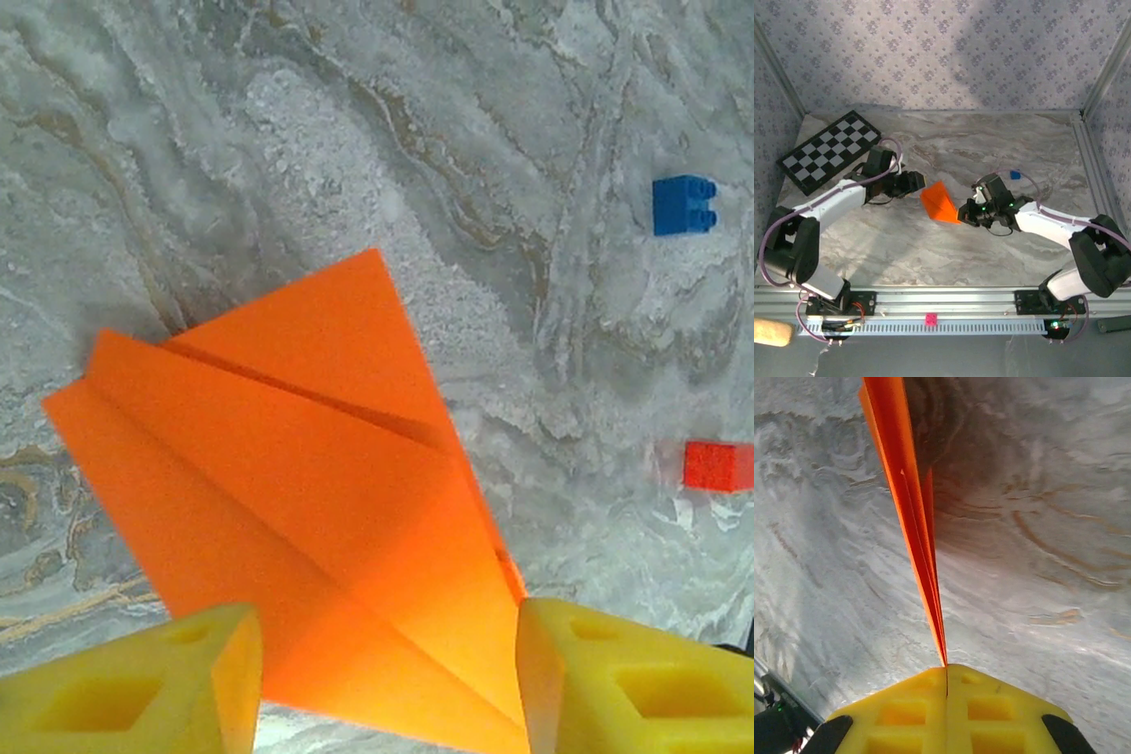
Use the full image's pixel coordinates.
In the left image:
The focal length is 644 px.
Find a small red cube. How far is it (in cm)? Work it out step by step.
Pixel: (725, 464)
Endpoints: (725, 442), (725, 493)
Span in pixels = 493 - 442 = 51 px
True span ≈ 3.1 cm
Depth = focal length · true span / span in pixels = 644 · 3.1 / 51 = 39.1 cm
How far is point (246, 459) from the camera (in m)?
0.169
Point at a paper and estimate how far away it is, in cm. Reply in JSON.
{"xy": [319, 458], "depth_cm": 17.2}
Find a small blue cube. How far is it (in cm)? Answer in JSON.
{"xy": [684, 205], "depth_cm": 35.7}
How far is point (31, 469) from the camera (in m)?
0.158
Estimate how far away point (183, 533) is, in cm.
17.8
